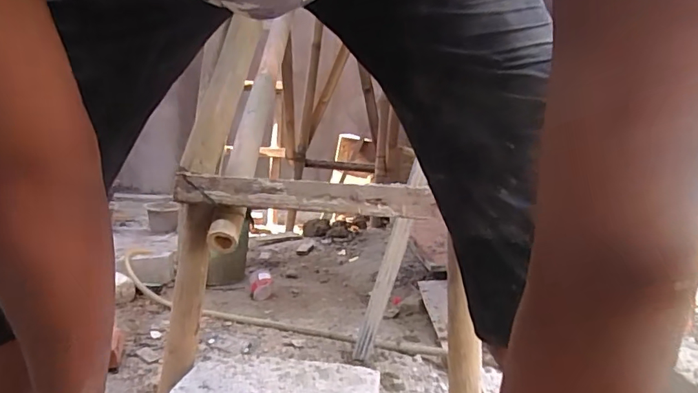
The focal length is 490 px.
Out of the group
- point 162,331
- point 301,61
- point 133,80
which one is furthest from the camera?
point 301,61

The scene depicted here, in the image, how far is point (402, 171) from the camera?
114.43 inches

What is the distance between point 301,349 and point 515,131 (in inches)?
36.92

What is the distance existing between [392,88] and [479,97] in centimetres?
10.7

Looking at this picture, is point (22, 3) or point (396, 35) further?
point (396, 35)

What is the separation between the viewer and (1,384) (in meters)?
0.445

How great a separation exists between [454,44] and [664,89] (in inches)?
10.26

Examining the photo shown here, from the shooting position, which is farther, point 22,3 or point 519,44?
point 519,44

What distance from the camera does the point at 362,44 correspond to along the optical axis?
1.825 ft

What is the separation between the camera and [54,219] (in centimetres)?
34.8

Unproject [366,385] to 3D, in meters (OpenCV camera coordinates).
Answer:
(0.029, 0.323, 0.850)

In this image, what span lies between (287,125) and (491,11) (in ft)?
7.481

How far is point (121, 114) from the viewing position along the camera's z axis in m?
0.500

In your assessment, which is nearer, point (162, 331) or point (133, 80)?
point (133, 80)

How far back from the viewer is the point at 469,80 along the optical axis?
46.9 cm

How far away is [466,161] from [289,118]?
7.169ft

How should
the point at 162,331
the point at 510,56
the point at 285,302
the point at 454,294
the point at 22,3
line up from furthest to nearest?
the point at 285,302 → the point at 162,331 → the point at 454,294 → the point at 510,56 → the point at 22,3

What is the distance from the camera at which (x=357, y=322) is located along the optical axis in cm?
142.5

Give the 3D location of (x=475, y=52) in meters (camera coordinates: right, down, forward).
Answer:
(0.114, -0.131, 0.461)

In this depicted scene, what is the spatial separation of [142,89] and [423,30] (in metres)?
0.298

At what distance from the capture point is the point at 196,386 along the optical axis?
81.4 centimetres

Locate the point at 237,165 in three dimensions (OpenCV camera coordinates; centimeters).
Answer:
(-23.2, -6.4, 100.4)

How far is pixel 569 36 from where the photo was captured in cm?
26.5
